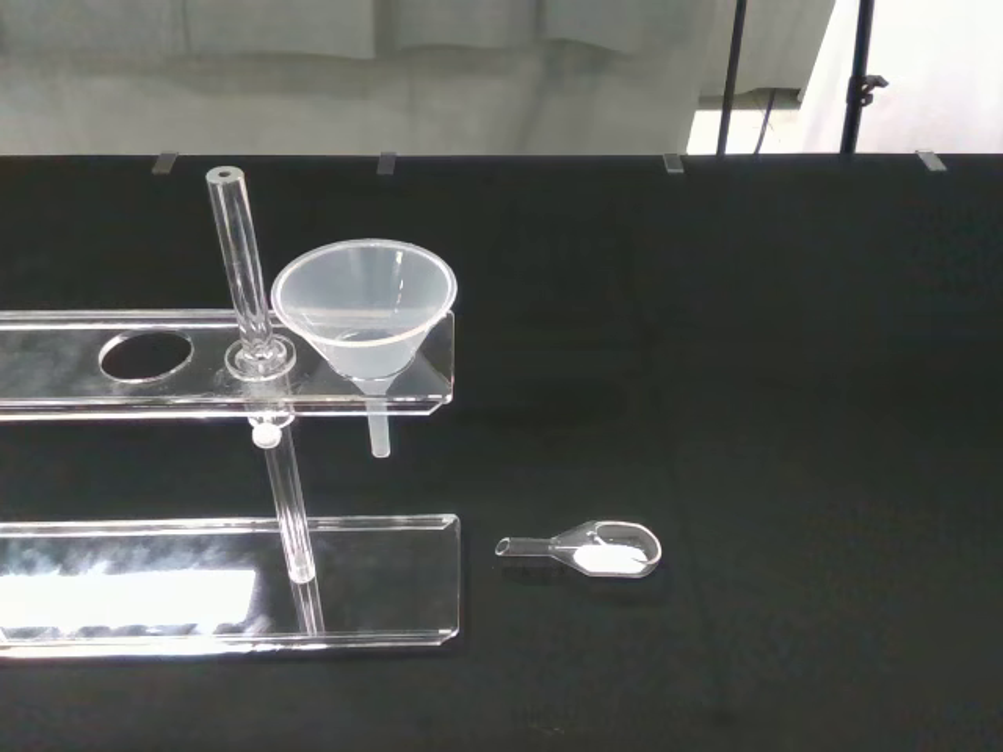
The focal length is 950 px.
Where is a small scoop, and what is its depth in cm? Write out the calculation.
Position in the image: (596, 549)
Edges: (497, 544), (660, 551)
Apparent span = √((660 - 497)² + (551 - 544)²) = 163 px
Actual span ≈ 10.5 cm
Depth = focal length × actual span / apparent span = 950 × 10.5 / 163 = 61.2 cm
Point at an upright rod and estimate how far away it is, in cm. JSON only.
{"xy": [240, 259], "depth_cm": 44.9}
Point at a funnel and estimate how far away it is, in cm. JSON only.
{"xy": [364, 314], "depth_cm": 50.3}
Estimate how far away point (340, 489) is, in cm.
66.8
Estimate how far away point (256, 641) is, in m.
0.57
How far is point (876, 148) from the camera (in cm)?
135.1
